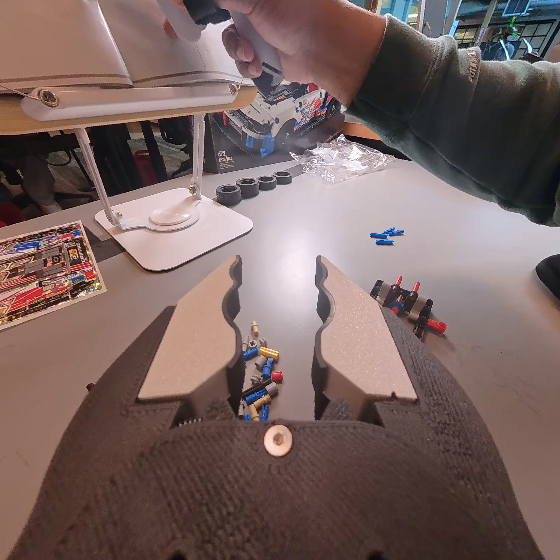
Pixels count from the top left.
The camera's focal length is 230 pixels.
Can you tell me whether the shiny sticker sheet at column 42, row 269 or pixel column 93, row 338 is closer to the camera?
Pixel column 93, row 338.
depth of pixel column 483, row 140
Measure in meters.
Roughly 0.211 m.
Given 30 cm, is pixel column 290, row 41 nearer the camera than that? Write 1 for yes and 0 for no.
1
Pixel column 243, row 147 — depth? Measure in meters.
Roughly 0.537 m.
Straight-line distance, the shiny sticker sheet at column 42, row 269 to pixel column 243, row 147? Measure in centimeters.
Roughly 43.6 cm.
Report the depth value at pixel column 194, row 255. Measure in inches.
Roughly 11.8 in.
